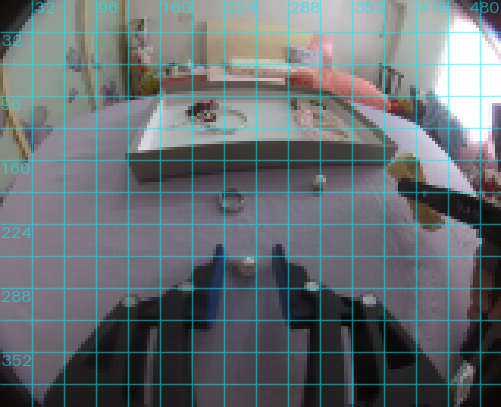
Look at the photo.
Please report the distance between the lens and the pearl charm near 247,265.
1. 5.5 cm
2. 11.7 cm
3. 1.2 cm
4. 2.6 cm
2. 11.7 cm
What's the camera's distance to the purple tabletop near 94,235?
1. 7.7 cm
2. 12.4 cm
2. 12.4 cm
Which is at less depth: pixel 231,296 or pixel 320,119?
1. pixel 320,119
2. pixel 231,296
2. pixel 231,296
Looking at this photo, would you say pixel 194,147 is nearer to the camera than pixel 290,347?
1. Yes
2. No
2. No
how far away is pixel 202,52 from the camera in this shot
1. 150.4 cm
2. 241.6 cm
1. 150.4 cm
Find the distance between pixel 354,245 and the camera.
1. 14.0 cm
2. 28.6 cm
1. 14.0 cm
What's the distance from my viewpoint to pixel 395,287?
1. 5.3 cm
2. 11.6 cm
2. 11.6 cm
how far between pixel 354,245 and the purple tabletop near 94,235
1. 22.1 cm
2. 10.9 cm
1. 22.1 cm
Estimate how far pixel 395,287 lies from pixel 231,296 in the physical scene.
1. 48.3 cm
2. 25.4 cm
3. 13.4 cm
3. 13.4 cm
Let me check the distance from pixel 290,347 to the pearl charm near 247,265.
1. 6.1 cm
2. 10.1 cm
1. 6.1 cm
